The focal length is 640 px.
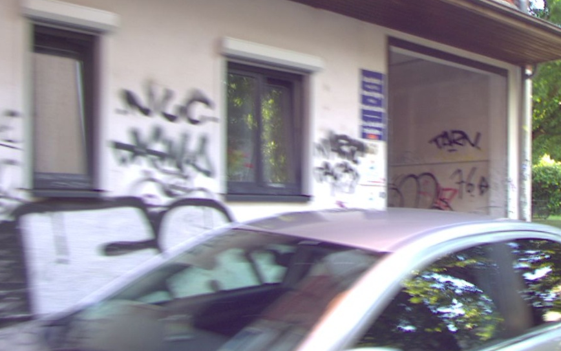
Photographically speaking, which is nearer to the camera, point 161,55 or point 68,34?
point 68,34

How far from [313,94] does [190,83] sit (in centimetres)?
144

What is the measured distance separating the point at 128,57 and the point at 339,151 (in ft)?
8.06

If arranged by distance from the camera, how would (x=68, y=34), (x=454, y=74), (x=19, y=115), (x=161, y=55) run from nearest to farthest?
(x=19, y=115) < (x=68, y=34) < (x=161, y=55) < (x=454, y=74)

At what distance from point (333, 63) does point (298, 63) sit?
2.02 feet

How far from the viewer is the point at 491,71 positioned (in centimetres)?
926

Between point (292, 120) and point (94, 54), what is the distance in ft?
7.20

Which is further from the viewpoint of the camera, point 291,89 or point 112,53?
point 291,89

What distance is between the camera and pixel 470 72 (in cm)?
968

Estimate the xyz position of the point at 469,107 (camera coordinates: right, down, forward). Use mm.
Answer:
(2915, -1010, 9684)

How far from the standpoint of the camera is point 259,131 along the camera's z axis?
6600 mm

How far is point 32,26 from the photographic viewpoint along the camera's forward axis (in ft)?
17.4

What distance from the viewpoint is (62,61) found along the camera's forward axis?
592 cm

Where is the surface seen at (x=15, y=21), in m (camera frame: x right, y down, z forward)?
(-1.98, -1.12, 5.15)

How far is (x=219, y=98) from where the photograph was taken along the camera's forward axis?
6168 mm

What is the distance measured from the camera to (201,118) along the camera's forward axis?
6026 mm

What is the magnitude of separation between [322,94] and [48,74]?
8.85ft

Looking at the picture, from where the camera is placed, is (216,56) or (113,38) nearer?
(113,38)

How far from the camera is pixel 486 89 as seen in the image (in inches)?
372

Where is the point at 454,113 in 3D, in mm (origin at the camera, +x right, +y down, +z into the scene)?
(2735, -937, 9918)

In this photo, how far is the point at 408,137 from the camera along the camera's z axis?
35.0ft

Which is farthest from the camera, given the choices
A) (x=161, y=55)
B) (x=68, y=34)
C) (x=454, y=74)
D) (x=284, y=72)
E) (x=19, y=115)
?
(x=454, y=74)

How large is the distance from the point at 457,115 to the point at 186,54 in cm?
529
